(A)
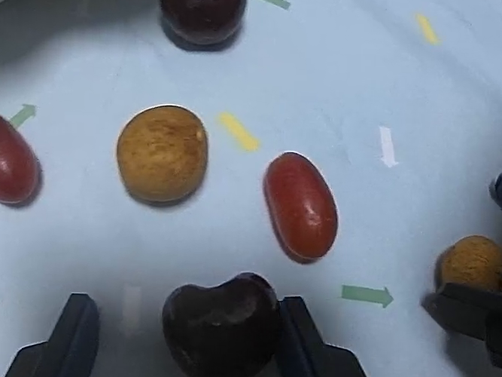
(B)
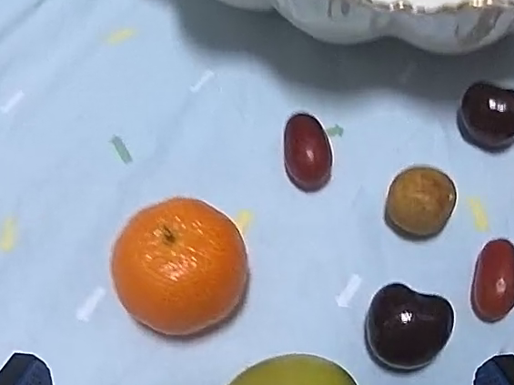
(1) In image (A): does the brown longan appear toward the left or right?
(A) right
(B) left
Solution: (B)
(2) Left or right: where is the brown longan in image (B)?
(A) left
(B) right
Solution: (B)
